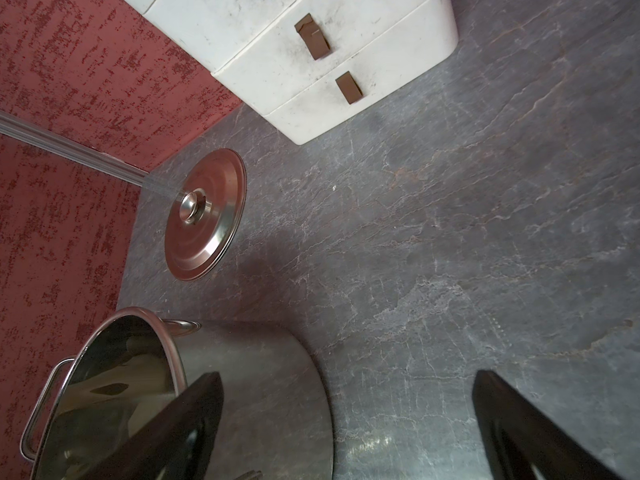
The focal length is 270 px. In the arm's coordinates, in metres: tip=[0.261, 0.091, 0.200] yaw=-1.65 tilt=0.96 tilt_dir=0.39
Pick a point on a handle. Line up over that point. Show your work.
Handle: at (29, 454)
Going straight down, the gripper lands at: (458, 361)
Offset right in the image ≈ -0.401 m
Offset up in the image ≈ -0.091 m
Image right, in the arm's axes = (cos(yaw), sin(yaw)) = (cos(-1.65), sin(-1.65)) = (-0.079, -0.997)
Image up, in the arm's axes = (-sin(yaw), cos(yaw)) = (0.997, -0.079)
Move = offset right · image right + offset up · image up = -0.401 · (-0.079, -0.997) + (-0.091) · (0.997, -0.079) = (-0.059, 0.407) m
Goal = tip + move = (0.261, 0.091) + (-0.059, 0.407) = (0.202, 0.498) m
Length of the move = √((-0.059)² + 0.407²) = 0.411 m
Lined up before the move (within 0.02 m)? 0.411 ≥ 0.02, so no
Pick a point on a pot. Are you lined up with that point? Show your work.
Pot: at (144, 355)
Going straight down, the gripper lands at: (458, 361)
Offset right in the image ≈ -0.339 m
Offset up in the image ≈ -0.003 m
Image right, in the arm's axes = (cos(yaw), sin(yaw)) = (cos(-1.65), sin(-1.65)) = (-0.079, -0.997)
Image up, in the arm's axes = (-sin(yaw), cos(yaw)) = (0.997, -0.079)
Move = offset right · image right + offset up · image up = -0.339 · (-0.079, -0.997) + (-0.003) · (0.997, -0.079) = (0.024, 0.338) m
Goal = tip + move = (0.261, 0.091) + (0.024, 0.338) = (0.285, 0.429) m
Length of the move = √(0.024² + 0.338²) = 0.339 m
Lined up (within 0.02 m)? 0.339 ≥ 0.02, so no
